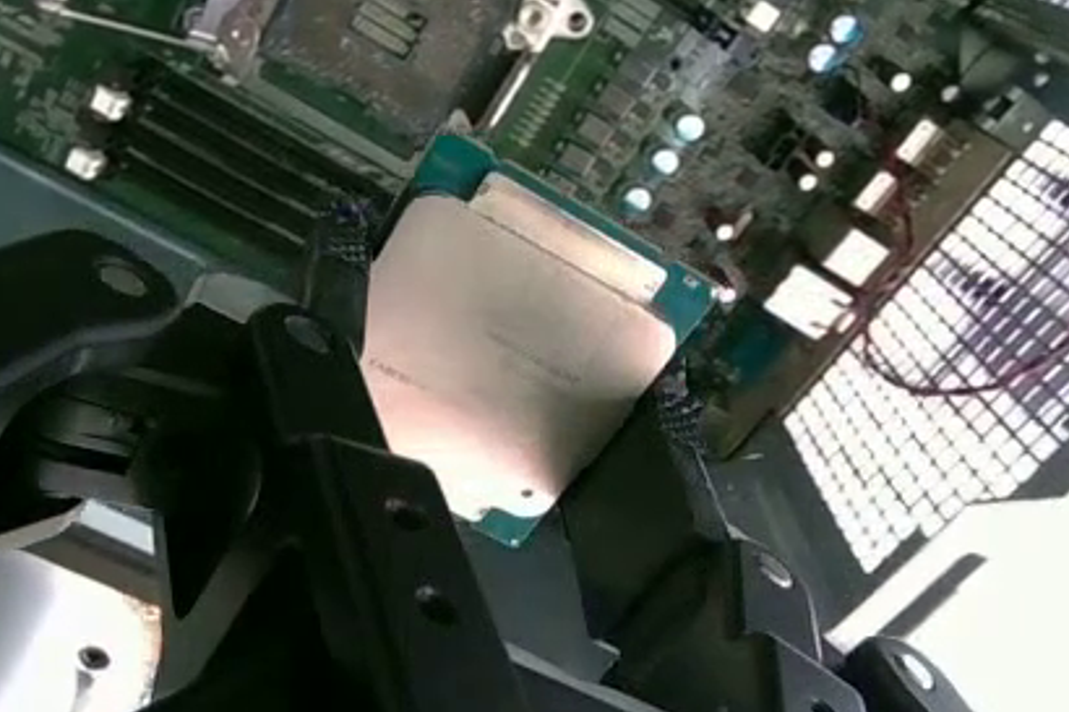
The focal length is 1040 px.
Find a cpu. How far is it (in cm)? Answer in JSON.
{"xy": [509, 350], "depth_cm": 14.2}
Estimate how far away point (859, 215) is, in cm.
30.7
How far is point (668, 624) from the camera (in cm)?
12.1
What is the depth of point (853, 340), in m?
0.311
